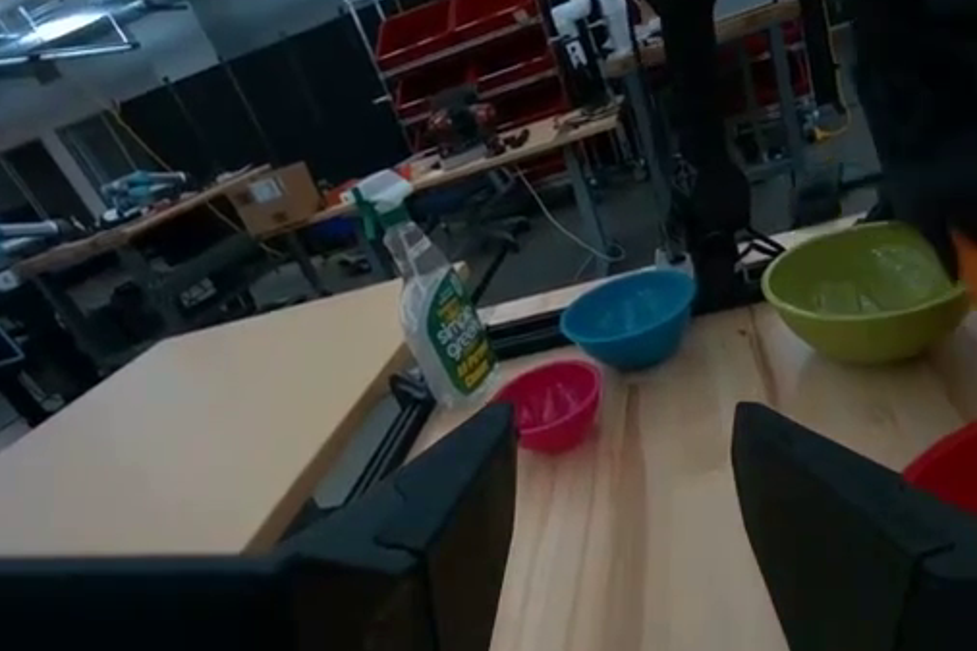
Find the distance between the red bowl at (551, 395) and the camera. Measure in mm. 640 mm
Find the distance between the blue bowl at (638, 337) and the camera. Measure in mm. 634 mm
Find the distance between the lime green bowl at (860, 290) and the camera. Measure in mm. 624 mm
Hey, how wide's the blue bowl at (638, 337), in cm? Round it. 14 cm
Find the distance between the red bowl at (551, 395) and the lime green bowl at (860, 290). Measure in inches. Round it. 13 in
